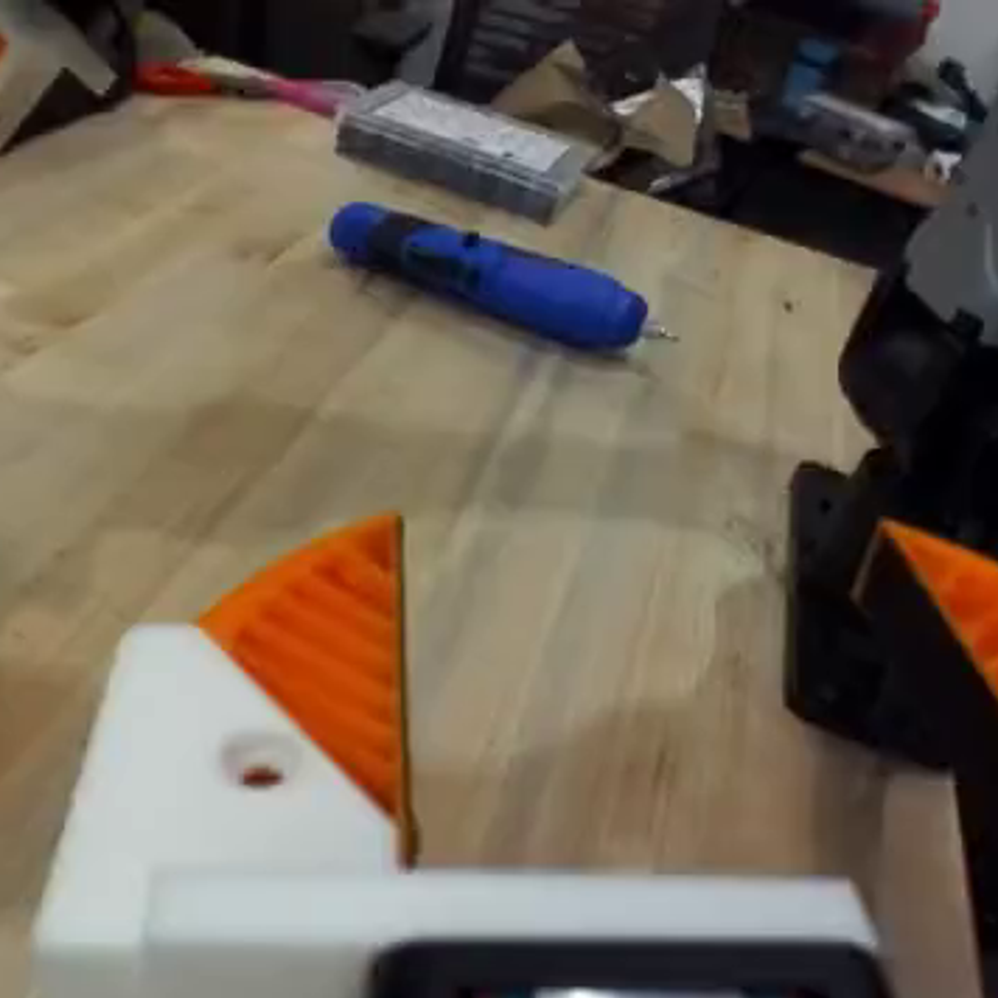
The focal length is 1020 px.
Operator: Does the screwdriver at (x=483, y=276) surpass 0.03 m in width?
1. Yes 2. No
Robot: 1. Yes
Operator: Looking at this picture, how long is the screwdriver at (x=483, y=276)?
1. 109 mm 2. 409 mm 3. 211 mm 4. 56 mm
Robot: 3. 211 mm
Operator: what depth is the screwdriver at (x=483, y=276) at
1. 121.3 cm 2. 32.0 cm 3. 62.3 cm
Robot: 3. 62.3 cm
